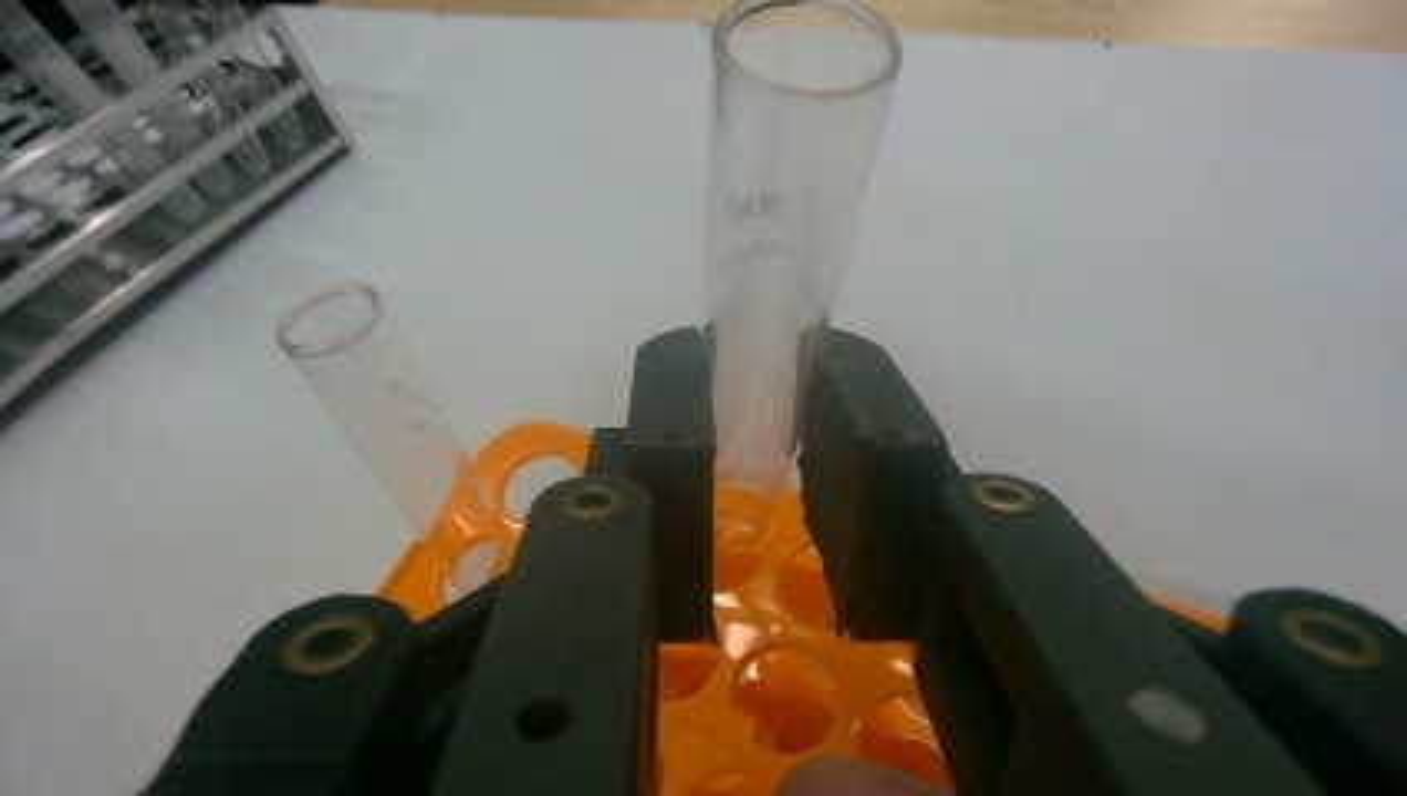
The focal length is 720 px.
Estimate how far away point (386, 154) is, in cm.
36.7
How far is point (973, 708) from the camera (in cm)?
7.0
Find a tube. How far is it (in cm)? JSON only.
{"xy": [340, 339], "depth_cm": 9.9}
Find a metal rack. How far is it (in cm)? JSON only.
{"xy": [94, 240], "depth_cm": 29.1}
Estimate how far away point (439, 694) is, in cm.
6.5
